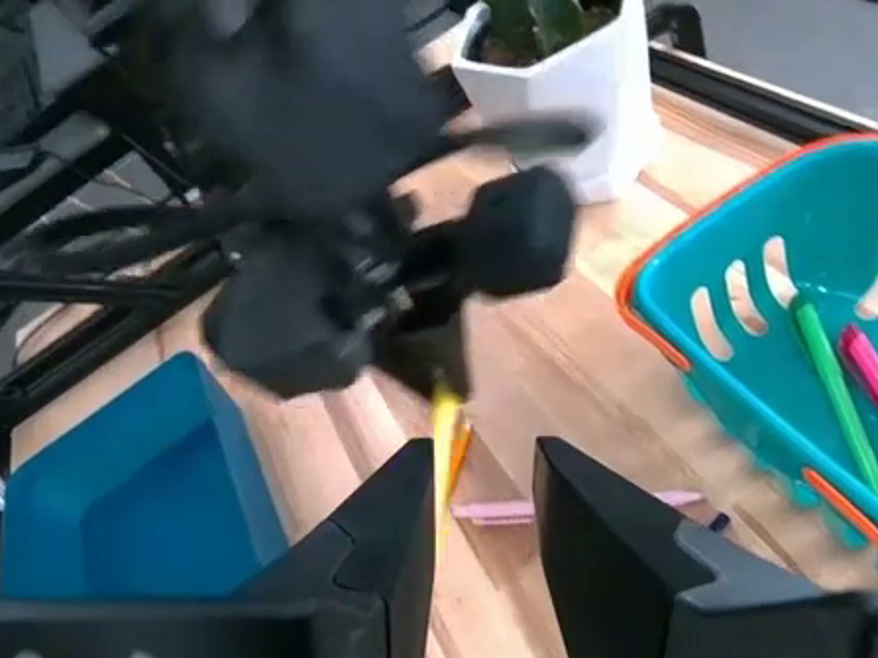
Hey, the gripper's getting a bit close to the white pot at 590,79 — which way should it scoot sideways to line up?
right
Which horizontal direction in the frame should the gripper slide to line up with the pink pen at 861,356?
right
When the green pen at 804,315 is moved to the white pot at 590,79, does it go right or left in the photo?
left
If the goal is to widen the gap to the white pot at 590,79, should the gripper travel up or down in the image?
down
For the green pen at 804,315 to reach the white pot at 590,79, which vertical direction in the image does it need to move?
up
